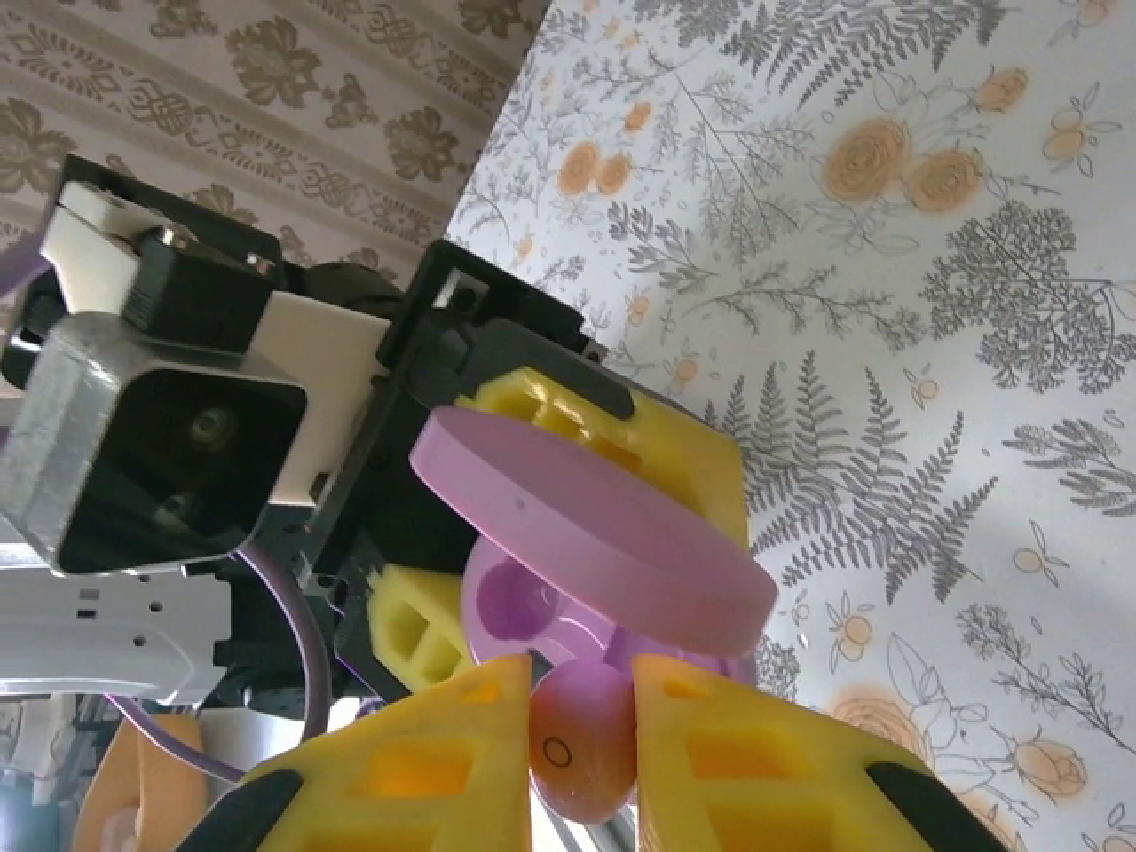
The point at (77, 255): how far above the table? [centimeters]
It's 27.0 cm up.
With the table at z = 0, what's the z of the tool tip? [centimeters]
The drop is 21.1 cm.
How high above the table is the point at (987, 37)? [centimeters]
Its height is 0.0 cm.
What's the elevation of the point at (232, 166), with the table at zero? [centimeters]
It's 15.5 cm up.
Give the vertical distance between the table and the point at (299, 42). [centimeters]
Its height is 14.3 cm.
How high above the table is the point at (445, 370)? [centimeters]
Its height is 20.5 cm.
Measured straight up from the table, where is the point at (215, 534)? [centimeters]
Its height is 23.7 cm.
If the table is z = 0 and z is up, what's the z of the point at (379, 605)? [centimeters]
Its height is 20.4 cm.
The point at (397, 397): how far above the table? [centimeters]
It's 20.7 cm up.
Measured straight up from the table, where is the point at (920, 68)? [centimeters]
Its height is 0.0 cm.
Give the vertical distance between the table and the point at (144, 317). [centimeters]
Its height is 26.0 cm.
